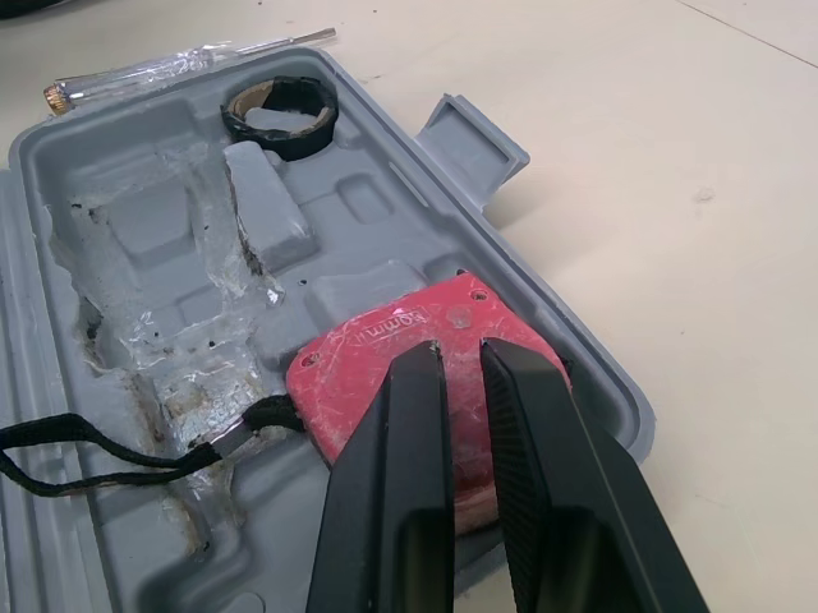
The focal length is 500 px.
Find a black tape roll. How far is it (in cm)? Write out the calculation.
Location: (302, 95)
Endpoints: (223, 118), (336, 118)
Size in pixels = 336 - 223 = 113 px
Real size ≈ 4.4 cm
Depth = focal length × real size / size in pixels = 500 × 4.4 / 113 = 19.5 cm
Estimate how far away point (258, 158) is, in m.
0.17
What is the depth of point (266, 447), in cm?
12.6
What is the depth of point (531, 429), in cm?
6.7
